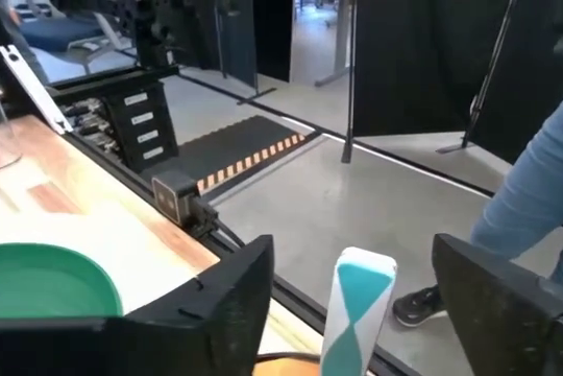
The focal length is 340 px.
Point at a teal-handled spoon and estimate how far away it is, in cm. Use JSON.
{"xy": [358, 306], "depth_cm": 8.2}
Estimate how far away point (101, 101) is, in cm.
65.1
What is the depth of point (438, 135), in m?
2.388
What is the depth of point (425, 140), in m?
2.330
